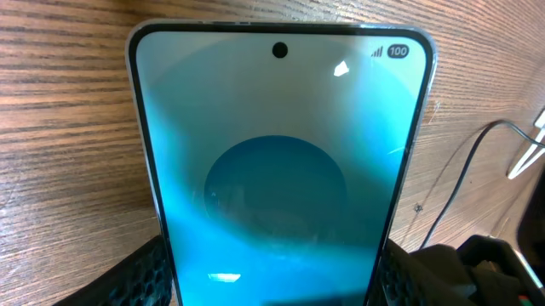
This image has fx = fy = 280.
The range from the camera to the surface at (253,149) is 3 inches.
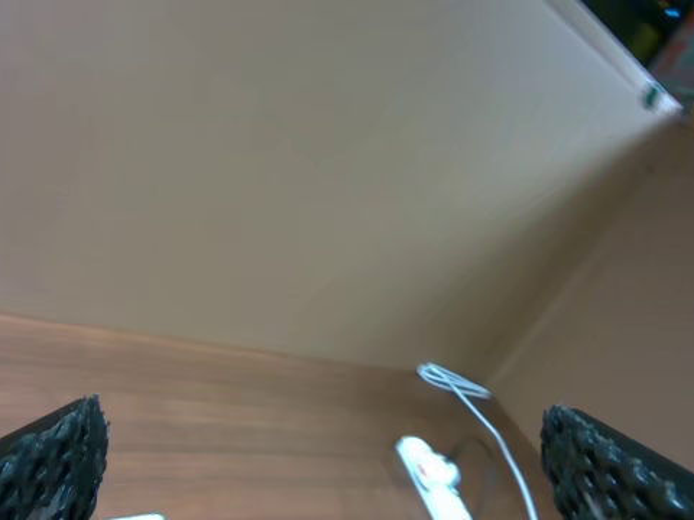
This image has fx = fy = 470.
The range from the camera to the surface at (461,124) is 30 inches.
